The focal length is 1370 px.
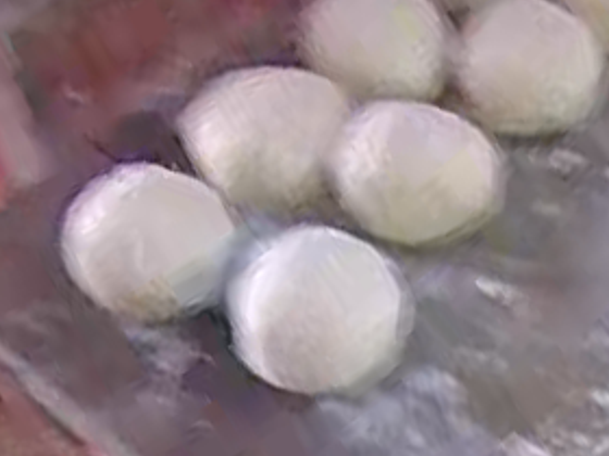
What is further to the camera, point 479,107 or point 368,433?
point 479,107

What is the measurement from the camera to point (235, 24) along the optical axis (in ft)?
2.173

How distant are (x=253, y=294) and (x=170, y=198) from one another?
40mm

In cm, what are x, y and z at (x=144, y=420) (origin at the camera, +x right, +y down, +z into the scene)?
(-4.9, 6.0, 44.1)

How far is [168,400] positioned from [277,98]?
11.4 cm

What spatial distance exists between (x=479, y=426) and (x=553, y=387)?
0.085 ft

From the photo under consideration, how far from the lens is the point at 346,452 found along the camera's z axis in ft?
1.361

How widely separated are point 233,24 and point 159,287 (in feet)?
0.807

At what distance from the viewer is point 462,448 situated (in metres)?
0.408

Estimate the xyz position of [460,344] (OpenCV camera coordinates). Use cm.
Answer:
(4.8, 3.7, 42.9)

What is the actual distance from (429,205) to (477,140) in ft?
0.096

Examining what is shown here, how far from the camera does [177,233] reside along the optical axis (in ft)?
1.446

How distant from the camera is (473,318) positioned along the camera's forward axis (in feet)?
1.427

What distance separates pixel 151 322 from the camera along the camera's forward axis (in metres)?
0.449

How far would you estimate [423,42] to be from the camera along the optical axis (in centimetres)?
50.2

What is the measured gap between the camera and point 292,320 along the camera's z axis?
0.426 metres

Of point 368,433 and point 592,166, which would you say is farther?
point 592,166

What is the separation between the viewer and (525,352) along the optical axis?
42.7cm

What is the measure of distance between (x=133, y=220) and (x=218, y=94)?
0.212 feet

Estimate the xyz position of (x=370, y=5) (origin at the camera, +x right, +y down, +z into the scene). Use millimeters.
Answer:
(23, -78, 484)
